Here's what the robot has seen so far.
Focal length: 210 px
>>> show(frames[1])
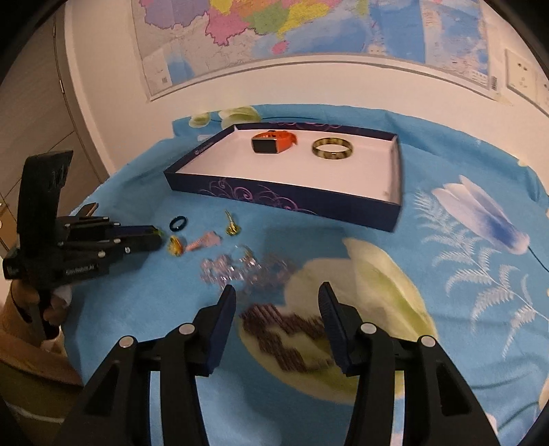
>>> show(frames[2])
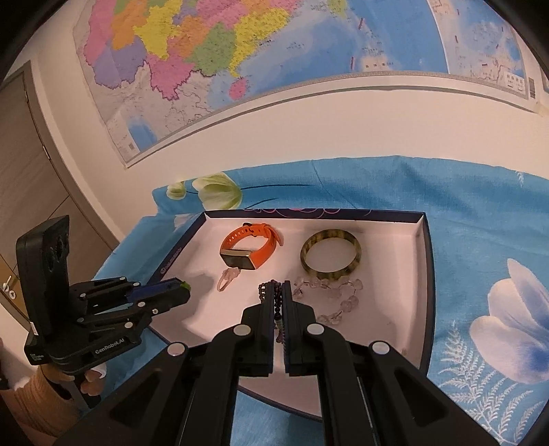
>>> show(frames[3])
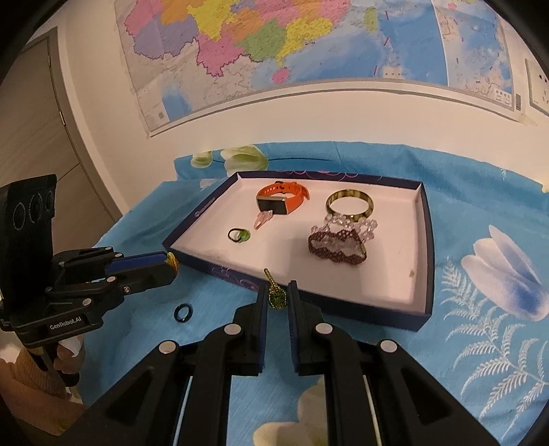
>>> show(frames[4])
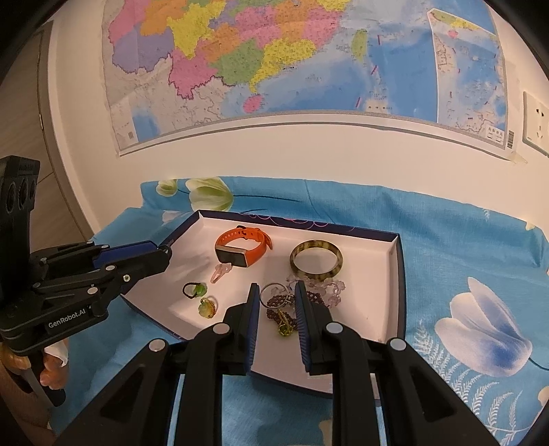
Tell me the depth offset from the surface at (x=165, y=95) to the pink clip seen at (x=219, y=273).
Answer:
about -74 mm
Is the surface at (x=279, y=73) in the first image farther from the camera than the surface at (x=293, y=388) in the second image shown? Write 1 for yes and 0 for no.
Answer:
1
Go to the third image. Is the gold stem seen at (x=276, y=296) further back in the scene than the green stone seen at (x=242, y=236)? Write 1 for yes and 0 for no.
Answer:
0
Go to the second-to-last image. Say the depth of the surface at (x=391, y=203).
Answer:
about 244 mm
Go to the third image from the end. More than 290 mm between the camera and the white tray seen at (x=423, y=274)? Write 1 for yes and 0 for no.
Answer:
0
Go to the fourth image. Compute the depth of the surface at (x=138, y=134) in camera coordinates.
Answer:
about 414 mm
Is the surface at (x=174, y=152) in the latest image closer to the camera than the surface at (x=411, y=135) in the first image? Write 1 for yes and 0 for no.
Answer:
0
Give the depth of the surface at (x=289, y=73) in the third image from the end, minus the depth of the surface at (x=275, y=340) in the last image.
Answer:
30 mm
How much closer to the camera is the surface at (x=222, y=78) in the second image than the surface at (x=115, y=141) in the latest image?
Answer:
226 mm
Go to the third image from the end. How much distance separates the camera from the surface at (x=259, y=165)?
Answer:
about 334 mm
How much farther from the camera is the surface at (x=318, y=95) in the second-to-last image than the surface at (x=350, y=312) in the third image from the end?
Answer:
128 mm
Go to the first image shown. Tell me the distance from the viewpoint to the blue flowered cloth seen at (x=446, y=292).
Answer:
about 118 mm
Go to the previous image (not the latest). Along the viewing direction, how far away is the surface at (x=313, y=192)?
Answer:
about 297 mm
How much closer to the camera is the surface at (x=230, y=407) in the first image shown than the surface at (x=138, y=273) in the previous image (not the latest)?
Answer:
32 mm
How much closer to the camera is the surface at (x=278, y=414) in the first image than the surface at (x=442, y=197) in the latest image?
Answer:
158 mm
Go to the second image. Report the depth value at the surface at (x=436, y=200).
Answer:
about 204 mm
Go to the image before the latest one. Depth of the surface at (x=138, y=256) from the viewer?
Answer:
about 146 mm
